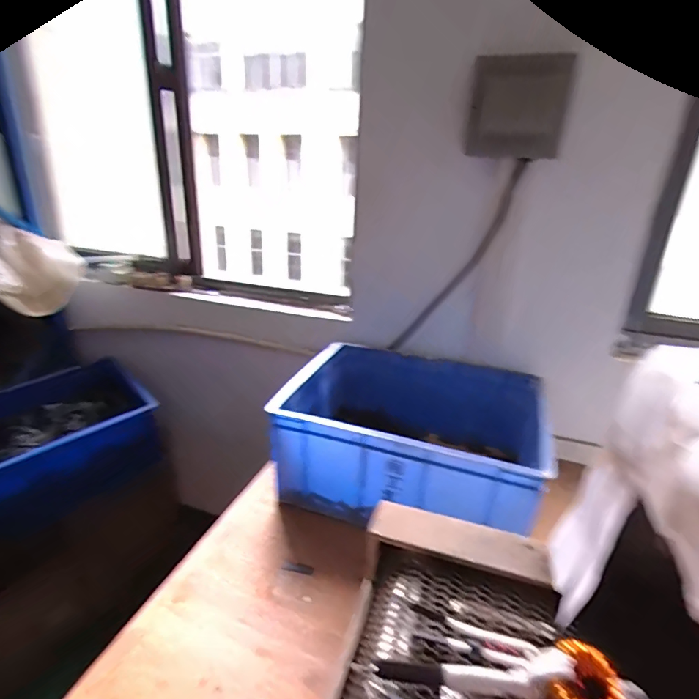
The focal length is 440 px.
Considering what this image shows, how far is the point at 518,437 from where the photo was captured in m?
1.146

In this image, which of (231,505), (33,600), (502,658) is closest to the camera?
(502,658)

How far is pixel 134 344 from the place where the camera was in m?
1.399

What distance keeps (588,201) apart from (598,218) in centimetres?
5.0

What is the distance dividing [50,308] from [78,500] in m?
0.781

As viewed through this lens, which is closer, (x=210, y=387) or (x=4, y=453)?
(x=4, y=453)

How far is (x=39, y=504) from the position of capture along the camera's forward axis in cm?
151.0

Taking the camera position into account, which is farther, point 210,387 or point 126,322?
point 210,387

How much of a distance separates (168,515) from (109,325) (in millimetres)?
884

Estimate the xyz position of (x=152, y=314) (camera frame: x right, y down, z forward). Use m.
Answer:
(-0.592, -0.104, 1.330)

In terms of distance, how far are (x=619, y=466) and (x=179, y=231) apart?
5.722 ft

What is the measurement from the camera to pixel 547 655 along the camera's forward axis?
0.428 meters

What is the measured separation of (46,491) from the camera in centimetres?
150.1

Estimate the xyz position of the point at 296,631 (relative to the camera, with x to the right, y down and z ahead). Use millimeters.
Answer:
(-85, 451, 708)

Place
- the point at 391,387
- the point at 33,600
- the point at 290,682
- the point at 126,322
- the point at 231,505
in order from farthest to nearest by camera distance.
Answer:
the point at 33,600
the point at 126,322
the point at 391,387
the point at 231,505
the point at 290,682

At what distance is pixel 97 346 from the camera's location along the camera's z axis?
1369 mm

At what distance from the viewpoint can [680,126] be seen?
905 mm

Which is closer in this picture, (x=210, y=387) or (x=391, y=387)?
(x=391, y=387)

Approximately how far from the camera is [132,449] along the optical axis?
1.680m

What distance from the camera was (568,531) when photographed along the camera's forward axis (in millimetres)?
556

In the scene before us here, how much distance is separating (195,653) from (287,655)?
13.7 centimetres

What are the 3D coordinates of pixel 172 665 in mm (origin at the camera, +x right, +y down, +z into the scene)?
(-258, 461, 648)

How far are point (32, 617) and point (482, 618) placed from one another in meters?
1.688
